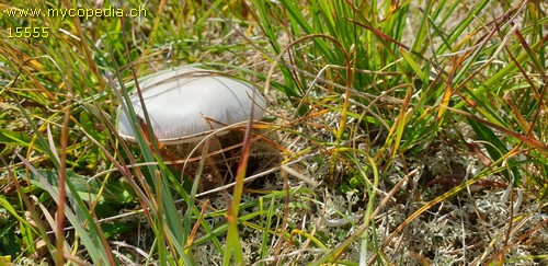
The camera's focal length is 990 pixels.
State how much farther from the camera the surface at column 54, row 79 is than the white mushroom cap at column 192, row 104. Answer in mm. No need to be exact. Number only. 79
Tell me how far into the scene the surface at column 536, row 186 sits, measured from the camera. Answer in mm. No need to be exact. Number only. 450
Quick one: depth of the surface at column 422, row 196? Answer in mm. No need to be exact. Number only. 462
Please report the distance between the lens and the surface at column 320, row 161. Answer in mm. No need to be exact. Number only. 464
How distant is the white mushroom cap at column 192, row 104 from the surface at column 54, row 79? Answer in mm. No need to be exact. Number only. 114
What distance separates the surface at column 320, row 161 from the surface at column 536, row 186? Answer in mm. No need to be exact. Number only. 100
